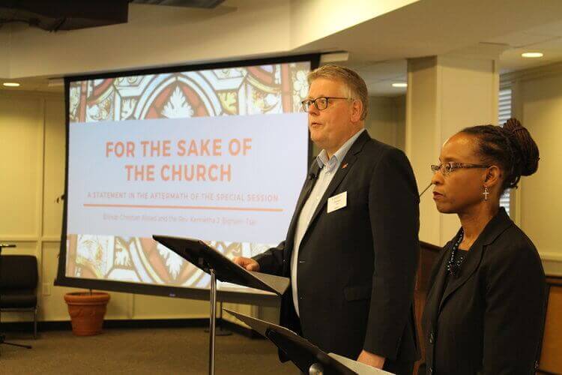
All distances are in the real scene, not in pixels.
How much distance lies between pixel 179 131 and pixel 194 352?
214cm

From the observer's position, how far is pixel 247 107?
5875 mm

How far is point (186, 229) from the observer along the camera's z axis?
606 centimetres

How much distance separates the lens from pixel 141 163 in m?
6.36

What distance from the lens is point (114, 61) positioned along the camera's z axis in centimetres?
653

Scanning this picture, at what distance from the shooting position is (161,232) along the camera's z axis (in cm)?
628

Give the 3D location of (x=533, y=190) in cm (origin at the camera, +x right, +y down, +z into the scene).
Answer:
(249, 3, 714)

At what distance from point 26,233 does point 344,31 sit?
486cm

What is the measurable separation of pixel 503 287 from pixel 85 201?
5.55 metres

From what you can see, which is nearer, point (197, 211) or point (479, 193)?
point (479, 193)

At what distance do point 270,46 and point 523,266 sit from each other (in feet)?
14.2

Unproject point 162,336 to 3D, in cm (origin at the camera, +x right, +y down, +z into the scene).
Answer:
(-127, 159, 775)

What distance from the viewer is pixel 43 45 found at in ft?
22.7

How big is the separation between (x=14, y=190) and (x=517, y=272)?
294 inches

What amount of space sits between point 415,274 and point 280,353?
0.54 m

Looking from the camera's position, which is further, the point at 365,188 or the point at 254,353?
the point at 254,353

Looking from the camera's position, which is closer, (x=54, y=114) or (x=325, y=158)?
(x=325, y=158)

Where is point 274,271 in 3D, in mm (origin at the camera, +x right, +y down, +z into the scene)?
(-23, 308, 2650)

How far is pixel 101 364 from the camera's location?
20.7ft

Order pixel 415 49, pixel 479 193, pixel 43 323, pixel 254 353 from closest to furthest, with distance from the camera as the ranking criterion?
pixel 479 193 → pixel 415 49 → pixel 254 353 → pixel 43 323

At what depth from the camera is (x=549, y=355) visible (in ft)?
17.1

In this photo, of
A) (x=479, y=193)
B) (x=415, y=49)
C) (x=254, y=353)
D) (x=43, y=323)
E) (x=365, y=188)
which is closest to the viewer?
(x=479, y=193)

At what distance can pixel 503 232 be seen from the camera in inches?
68.0
